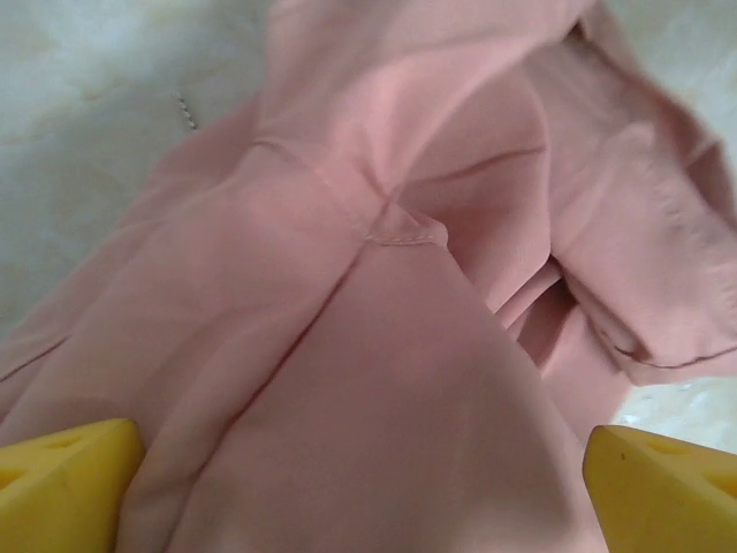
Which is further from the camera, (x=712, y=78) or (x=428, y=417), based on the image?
(x=712, y=78)

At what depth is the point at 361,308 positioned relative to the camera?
10.4 cm

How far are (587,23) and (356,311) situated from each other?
186mm

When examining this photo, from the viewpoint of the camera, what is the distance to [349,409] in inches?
3.71

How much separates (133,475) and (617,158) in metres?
0.20

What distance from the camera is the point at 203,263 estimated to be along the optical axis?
0.10 metres

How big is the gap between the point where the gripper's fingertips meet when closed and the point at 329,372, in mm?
17

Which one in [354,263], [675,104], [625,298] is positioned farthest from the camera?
[675,104]

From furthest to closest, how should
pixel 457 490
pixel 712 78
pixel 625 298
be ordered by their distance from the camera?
pixel 712 78 > pixel 625 298 > pixel 457 490

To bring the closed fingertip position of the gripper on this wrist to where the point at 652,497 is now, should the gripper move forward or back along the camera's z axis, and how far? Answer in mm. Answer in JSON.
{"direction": "back", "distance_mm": 20}

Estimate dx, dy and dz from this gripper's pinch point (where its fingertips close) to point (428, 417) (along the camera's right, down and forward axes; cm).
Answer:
(1.3, -0.6, 0.1)

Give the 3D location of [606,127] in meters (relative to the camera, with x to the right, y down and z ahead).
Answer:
(0.102, -0.063, 0.186)

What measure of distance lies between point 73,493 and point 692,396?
272 millimetres

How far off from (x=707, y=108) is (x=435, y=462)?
10.05 inches

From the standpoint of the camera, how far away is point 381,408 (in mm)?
95

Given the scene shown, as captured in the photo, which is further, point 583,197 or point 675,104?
point 675,104

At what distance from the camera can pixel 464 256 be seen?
0.16 m

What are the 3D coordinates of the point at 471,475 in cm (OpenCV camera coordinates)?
(2.2, 3.8, 8.9)

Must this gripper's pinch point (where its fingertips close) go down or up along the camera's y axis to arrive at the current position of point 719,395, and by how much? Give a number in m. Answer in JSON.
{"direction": "down", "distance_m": 0.026}

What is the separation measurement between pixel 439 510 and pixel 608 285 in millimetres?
116

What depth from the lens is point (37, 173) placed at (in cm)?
17.1

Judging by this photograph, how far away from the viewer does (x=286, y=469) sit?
0.09 meters

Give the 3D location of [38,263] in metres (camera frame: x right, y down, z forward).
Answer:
(-0.123, -0.007, 0.171)

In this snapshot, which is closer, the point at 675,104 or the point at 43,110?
the point at 43,110

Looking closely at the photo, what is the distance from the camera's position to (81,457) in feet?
0.25

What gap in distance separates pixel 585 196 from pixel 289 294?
0.13 metres

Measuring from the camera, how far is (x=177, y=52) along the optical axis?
0.596 ft
